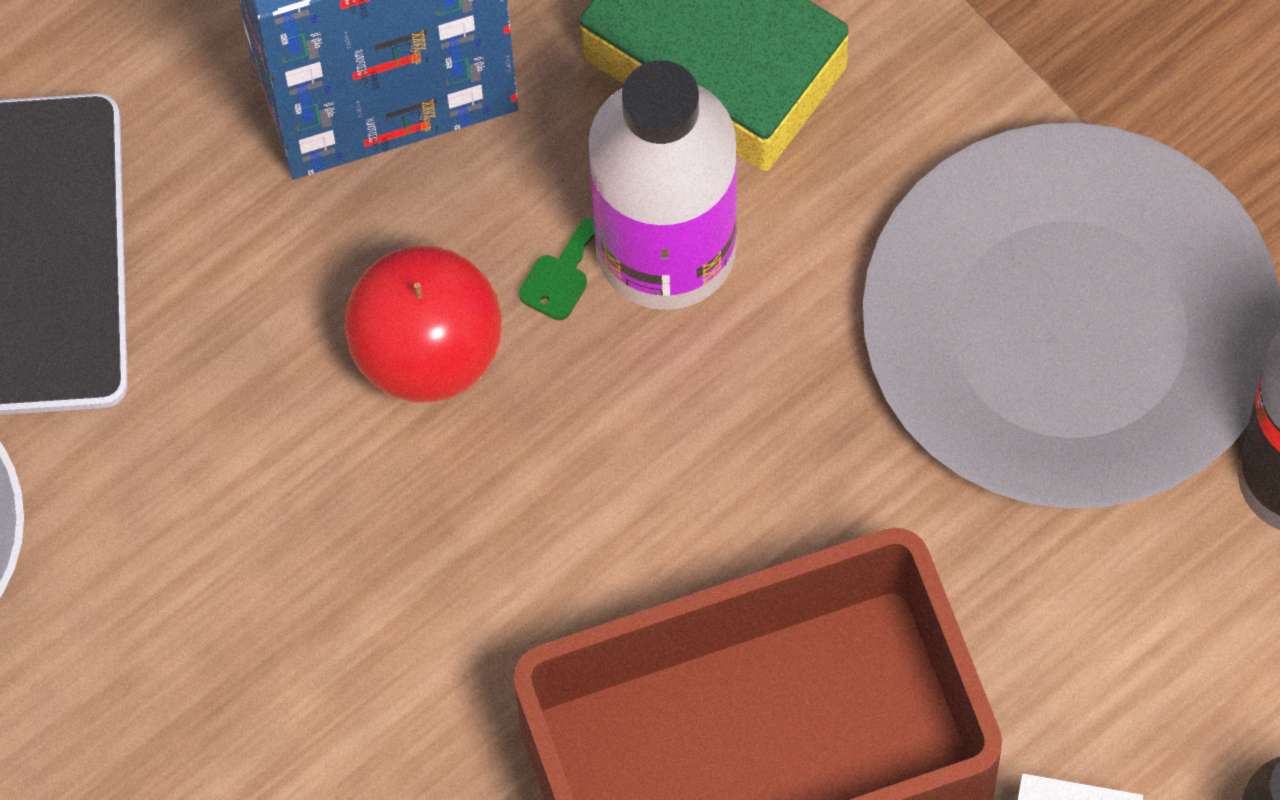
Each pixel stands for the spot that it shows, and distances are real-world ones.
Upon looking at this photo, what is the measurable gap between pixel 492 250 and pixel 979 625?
0.849 feet

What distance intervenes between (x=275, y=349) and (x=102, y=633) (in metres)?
0.140

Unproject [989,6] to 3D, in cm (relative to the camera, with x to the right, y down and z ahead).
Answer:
(20.2, -22.8, 283.6)

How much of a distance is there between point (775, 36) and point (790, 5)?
16 mm

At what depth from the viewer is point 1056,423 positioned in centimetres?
200.0

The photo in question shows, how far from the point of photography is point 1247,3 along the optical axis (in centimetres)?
283.3

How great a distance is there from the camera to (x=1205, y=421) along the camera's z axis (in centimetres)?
198.7

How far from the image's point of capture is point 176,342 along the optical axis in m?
2.026

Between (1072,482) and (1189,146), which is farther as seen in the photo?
(1189,146)

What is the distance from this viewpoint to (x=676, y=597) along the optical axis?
197.9 centimetres

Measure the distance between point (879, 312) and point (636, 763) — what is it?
0.213 metres

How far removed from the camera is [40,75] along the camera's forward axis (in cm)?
207.3

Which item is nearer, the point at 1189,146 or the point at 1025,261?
the point at 1025,261

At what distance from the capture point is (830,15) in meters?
2.033

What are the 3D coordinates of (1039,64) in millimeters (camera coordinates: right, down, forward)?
(230, -193, 2821)

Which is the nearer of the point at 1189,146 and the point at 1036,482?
the point at 1036,482

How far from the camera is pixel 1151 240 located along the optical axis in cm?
202.7
